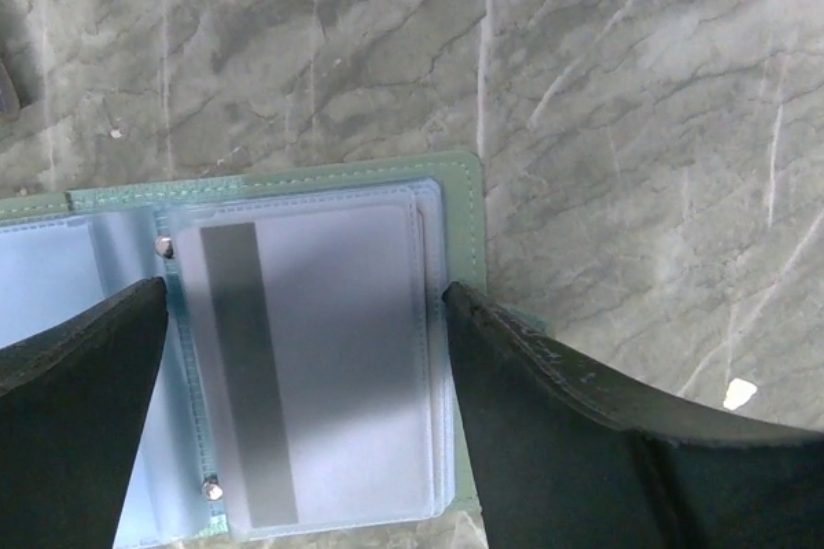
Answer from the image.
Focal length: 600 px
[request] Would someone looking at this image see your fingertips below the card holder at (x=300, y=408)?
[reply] No.
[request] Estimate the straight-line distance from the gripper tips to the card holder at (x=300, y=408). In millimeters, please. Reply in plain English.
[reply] Straight-line range from the fingertips to the card holder at (x=300, y=408): 30 mm.
